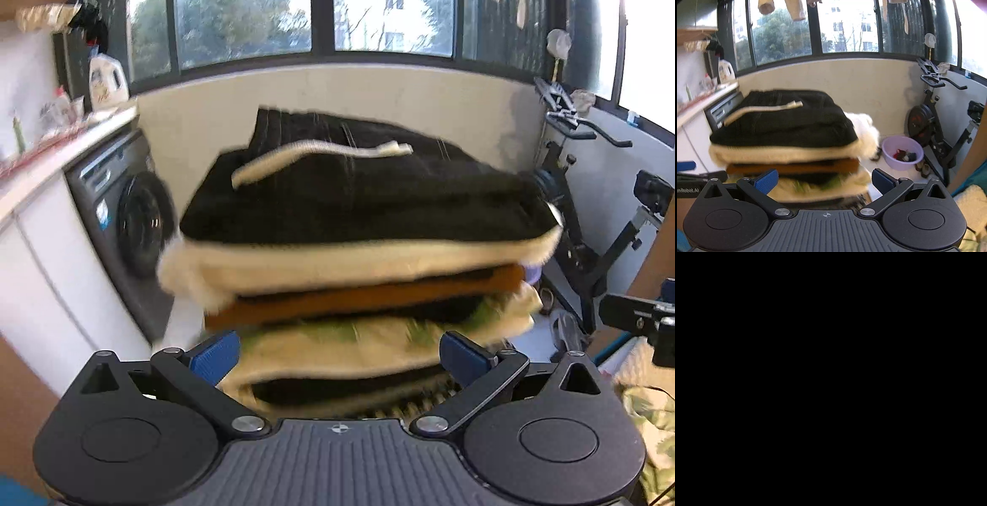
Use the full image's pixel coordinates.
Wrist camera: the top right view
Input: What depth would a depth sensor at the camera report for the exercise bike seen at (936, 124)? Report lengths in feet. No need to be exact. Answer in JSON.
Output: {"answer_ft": 4}
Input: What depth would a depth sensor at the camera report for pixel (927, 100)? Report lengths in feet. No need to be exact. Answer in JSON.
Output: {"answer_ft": 4}
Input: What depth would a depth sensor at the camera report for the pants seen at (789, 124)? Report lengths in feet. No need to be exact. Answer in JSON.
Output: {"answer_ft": 1}
